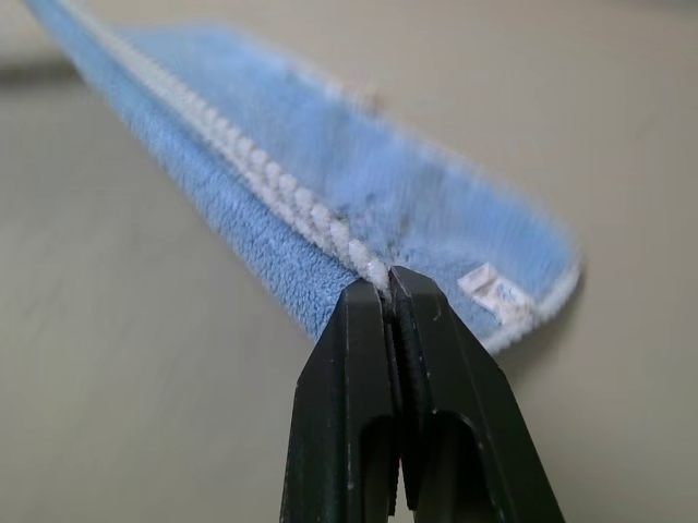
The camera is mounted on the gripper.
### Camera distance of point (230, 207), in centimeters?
12.2

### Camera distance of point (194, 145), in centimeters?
13.8

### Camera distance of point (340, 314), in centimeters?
7.6

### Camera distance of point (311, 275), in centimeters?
10.6

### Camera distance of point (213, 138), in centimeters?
13.6

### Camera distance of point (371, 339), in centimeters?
6.8

